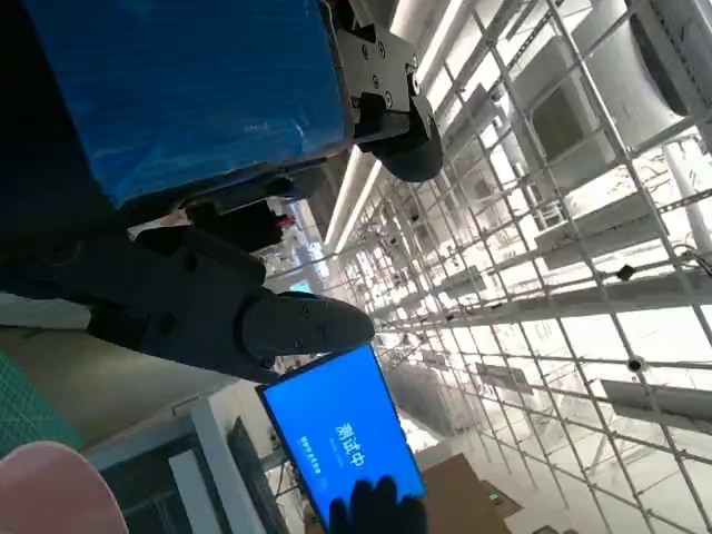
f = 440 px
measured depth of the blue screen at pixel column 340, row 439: 113.5 centimetres.
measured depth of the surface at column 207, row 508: 95.5 centimetres.
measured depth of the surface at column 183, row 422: 102.1 centimetres.
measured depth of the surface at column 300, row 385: 108.9 centimetres.
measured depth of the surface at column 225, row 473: 95.4 centimetres.
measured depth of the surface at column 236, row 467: 97.0 centimetres.
